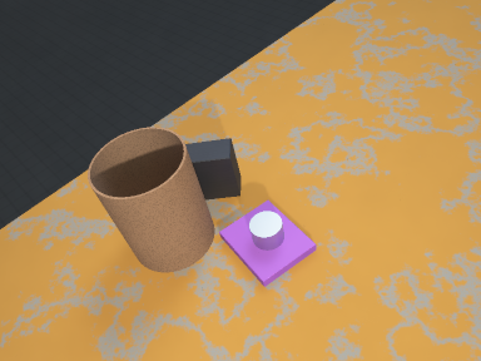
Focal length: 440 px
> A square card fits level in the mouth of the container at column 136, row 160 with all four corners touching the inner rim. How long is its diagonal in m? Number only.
0.076
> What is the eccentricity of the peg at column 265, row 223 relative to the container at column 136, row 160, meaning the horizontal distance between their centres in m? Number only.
0.093
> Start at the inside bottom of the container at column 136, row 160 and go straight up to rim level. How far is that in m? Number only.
0.094
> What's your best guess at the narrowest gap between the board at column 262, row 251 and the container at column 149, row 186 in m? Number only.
0.007
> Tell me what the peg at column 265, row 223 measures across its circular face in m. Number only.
0.028
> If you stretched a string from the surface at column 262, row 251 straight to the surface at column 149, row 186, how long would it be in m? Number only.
0.125
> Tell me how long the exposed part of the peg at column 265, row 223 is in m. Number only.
0.019
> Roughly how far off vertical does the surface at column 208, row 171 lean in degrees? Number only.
0
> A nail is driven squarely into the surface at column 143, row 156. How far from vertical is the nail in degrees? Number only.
90
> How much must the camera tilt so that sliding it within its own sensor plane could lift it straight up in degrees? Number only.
45
